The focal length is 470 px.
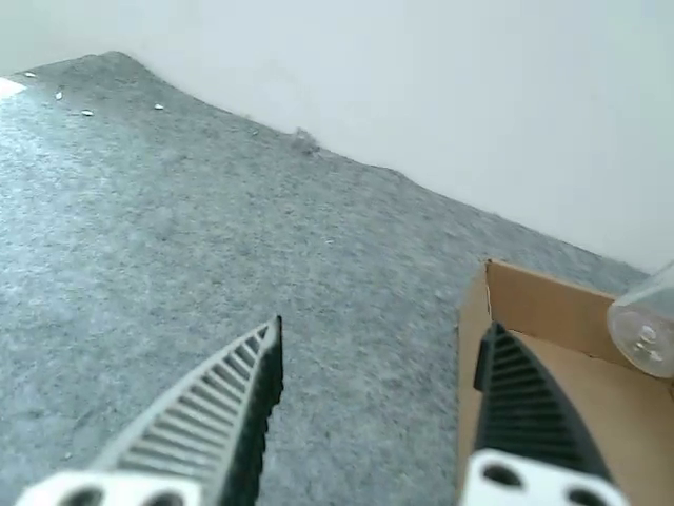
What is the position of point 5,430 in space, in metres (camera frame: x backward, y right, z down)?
(-0.219, -0.153, 0.081)

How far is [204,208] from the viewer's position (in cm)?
38.2

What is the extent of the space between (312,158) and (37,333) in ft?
0.98

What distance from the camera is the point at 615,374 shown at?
332mm

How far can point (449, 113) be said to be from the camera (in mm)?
443

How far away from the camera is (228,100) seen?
0.52 metres

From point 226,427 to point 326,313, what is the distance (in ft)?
0.76

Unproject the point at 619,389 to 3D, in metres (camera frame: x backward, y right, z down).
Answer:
(-0.321, 0.191, 0.090)

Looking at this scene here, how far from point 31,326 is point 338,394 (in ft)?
0.58

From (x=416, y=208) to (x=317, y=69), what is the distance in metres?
0.17

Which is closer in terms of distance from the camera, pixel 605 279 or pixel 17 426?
pixel 17 426

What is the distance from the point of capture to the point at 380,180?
47.2cm

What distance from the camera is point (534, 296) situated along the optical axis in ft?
1.05

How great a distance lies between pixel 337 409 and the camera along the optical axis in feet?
0.87

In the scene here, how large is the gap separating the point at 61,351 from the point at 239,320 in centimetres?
9.7

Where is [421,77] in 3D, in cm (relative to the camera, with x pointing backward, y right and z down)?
(-43.6, 7.8, -16.3)

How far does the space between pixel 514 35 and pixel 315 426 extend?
0.34 meters

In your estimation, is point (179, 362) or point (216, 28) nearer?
point (179, 362)

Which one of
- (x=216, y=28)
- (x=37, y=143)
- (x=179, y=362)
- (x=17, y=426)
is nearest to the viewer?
(x=17, y=426)

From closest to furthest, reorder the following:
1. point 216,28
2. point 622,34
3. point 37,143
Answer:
point 622,34, point 37,143, point 216,28

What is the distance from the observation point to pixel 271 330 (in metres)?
0.12

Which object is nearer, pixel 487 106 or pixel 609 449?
pixel 609 449

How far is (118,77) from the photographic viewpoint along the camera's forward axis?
511mm
